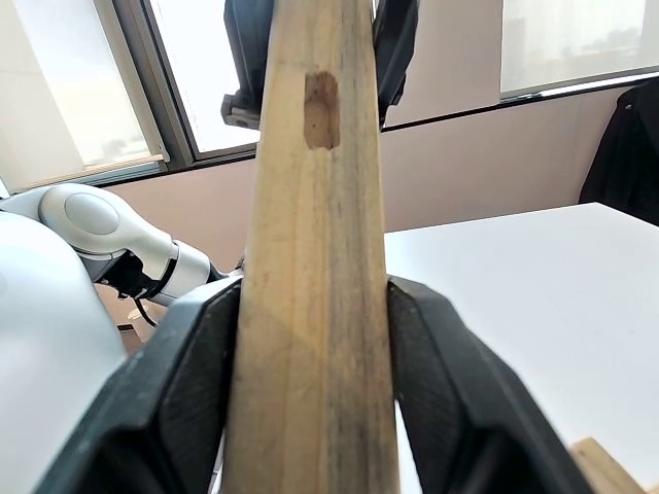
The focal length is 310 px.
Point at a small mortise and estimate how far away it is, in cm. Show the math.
Pixel: (321, 108)
Edges: (304, 110), (339, 110)
Apparent span = 339 - 304 = 35 px
Physical span ≈ 1.2 cm
Depth = focal length * physical span / apparent span = 310 * 1.2 / 35 = 10.6 cm
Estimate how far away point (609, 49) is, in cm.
123.0
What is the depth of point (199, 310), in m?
0.072
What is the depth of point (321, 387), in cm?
7.7
